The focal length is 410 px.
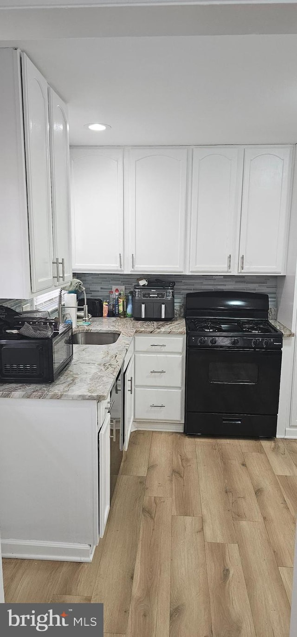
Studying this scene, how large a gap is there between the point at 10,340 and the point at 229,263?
82.8 inches

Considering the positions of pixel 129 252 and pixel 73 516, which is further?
pixel 129 252

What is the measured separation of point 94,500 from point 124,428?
86cm

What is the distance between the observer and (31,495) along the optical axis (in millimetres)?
2053

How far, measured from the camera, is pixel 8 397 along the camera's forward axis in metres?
1.94

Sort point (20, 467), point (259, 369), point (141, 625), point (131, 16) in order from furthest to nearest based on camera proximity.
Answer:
point (259, 369) → point (20, 467) → point (141, 625) → point (131, 16)

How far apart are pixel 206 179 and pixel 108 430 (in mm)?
2189

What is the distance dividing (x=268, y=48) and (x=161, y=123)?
115 centimetres

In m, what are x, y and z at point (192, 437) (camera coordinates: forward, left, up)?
(3.46, -0.37, -1.00)

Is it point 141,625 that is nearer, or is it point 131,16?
point 131,16

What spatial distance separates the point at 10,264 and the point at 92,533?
1375mm

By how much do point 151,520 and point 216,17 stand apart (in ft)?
7.77

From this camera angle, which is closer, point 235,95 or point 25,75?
point 25,75

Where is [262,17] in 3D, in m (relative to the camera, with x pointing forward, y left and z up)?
(0.99, -0.27, 0.72)

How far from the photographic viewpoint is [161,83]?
205 cm

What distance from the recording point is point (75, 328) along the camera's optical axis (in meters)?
3.34

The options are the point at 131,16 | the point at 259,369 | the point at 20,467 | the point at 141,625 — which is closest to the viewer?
the point at 131,16

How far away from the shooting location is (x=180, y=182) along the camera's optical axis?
133 inches

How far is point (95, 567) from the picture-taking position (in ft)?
6.71

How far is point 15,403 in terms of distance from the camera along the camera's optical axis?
1.98 metres

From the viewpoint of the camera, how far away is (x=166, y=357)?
3.41 metres

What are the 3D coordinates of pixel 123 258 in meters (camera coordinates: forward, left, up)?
(3.54, 0.22, 0.51)

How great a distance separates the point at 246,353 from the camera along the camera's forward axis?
3.28 meters
